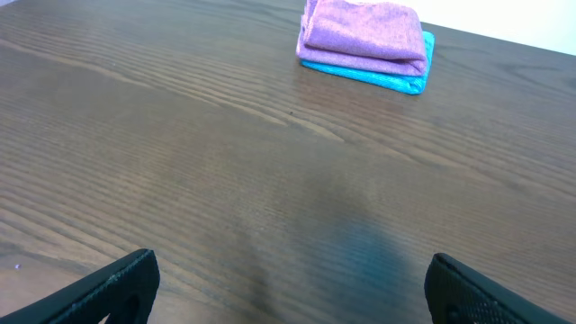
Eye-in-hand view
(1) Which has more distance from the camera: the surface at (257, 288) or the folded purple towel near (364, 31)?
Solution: The folded purple towel near (364, 31) lies farther out.
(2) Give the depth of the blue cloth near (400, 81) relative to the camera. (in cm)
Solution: The camera is 35.2 centimeters from the blue cloth near (400, 81).
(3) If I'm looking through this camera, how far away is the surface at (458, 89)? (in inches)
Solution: Estimated at 15.0 inches.
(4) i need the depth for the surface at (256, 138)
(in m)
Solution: Around 0.291 meters.
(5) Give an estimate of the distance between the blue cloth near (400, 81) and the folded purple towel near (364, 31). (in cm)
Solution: I get 7.3 centimeters.
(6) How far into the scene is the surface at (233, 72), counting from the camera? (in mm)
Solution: Somewhere near 359 millimeters.
